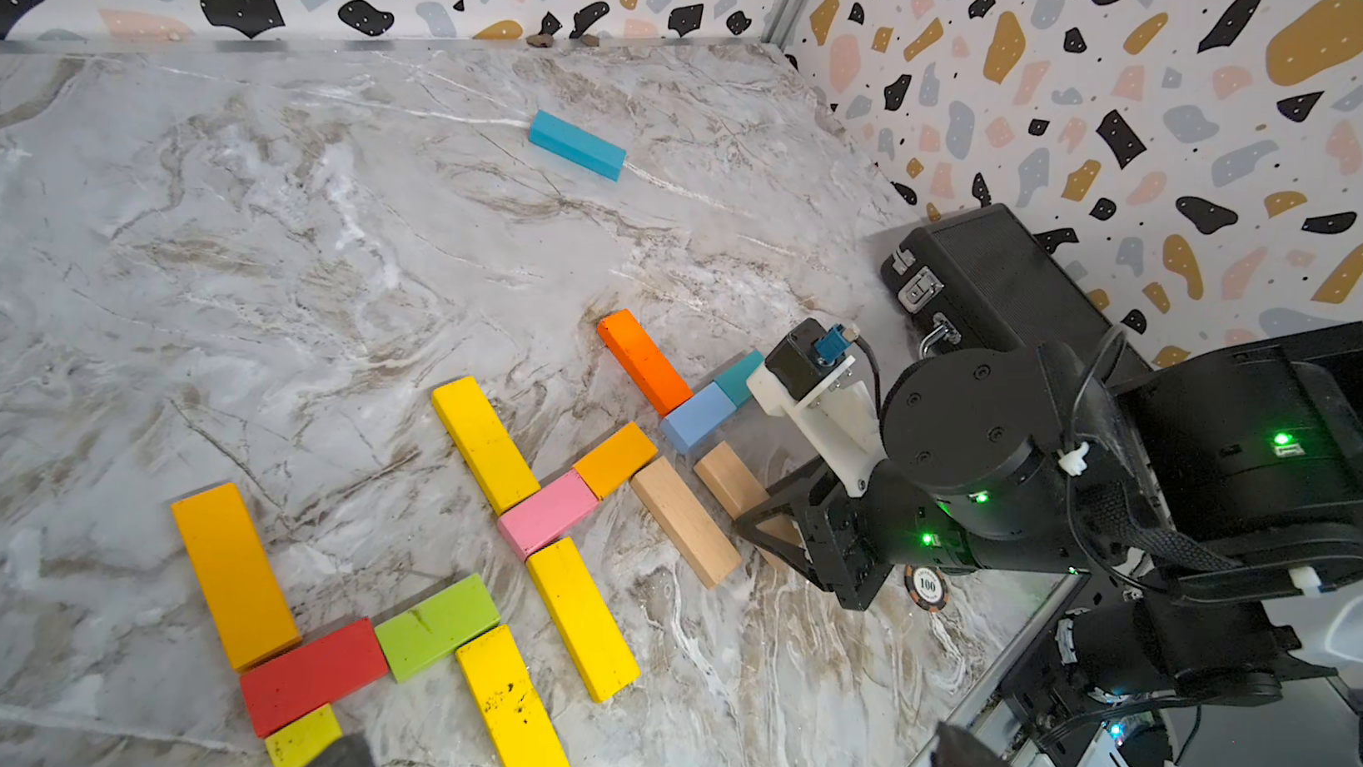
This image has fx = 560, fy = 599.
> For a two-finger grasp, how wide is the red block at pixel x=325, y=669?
3.0 centimetres
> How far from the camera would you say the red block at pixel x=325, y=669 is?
28.1 centimetres
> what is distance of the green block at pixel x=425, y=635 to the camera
30.4 centimetres
